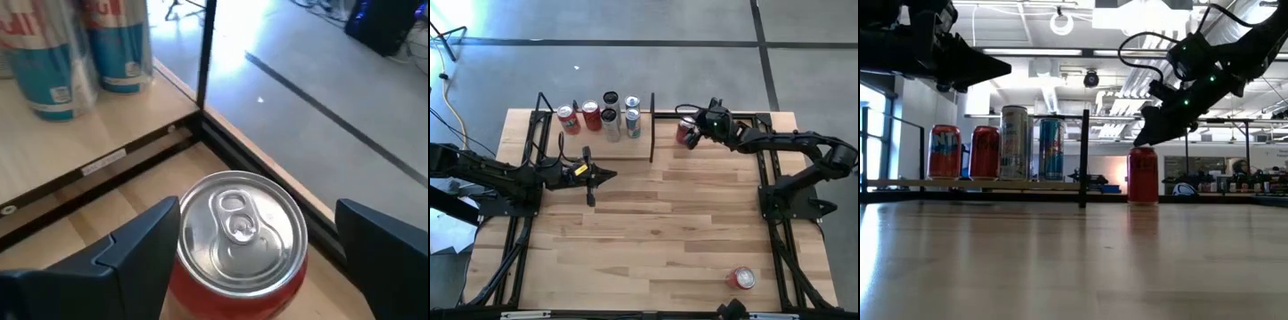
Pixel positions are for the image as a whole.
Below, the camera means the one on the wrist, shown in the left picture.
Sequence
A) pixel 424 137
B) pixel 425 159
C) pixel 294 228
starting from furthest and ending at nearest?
pixel 424 137 → pixel 425 159 → pixel 294 228

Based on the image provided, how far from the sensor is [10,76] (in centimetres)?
26.7

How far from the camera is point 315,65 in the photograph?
2.101m

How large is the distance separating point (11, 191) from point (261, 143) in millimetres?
1402

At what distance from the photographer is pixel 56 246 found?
227 mm

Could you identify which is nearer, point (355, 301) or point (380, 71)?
point (355, 301)

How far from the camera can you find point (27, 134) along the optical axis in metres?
0.233

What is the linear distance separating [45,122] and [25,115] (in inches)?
0.73

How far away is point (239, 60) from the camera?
6.667 feet

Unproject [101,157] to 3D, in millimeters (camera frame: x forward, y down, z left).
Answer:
(227, -2, 85)

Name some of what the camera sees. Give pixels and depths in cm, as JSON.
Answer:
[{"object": "red can", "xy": [241, 233], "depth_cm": 11.4}]

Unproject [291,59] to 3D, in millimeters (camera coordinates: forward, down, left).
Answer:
(2115, -754, -577)

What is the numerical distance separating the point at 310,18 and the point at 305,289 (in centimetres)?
290.2

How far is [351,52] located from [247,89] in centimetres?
113.5

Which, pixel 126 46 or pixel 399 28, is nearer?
pixel 126 46

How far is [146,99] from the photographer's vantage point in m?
0.272

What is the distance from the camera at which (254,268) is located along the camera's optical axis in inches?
4.23

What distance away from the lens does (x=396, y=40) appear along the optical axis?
225.8 centimetres
